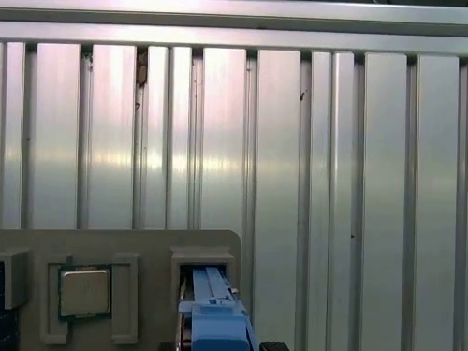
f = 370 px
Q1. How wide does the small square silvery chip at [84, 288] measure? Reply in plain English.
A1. About 33 millimeters across.

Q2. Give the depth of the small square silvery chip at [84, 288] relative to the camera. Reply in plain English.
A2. Roughly 250 millimeters.

